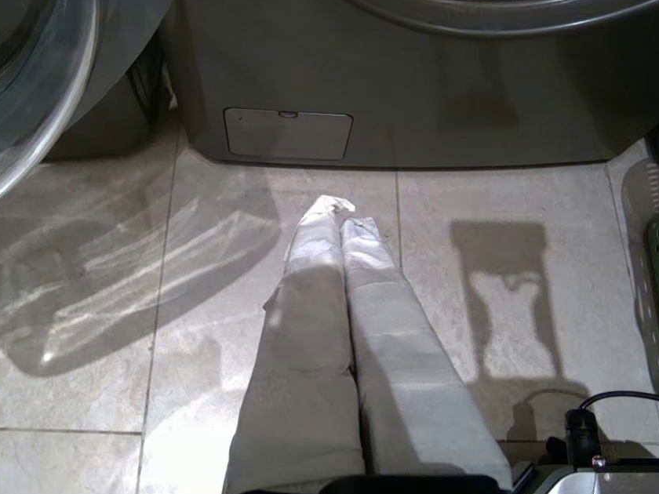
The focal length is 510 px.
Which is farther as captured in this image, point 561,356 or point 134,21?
point 561,356

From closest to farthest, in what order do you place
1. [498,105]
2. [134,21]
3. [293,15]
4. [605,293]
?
[134,21], [293,15], [498,105], [605,293]

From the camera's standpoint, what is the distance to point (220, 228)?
2.379 feet

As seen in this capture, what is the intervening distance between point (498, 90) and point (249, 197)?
14.08 inches

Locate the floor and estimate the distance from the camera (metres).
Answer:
(23, 358), 0.633 metres

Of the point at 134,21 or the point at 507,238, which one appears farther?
the point at 507,238

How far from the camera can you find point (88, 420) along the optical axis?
616mm

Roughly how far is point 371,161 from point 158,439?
1.545 ft

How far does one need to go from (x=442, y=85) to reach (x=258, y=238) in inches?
12.40

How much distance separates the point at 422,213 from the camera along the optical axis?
2.517 ft

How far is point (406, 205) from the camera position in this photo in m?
0.77

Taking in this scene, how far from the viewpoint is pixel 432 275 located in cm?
73.4

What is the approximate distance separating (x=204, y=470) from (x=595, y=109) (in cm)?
66.5

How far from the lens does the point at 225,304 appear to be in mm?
687

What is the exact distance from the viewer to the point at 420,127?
0.67 metres

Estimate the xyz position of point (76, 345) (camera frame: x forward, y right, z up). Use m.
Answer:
(0.646, -0.333, -0.129)

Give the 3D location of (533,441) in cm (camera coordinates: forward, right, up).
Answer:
(66.6, 25.9, -24.8)

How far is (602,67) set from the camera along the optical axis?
594 mm
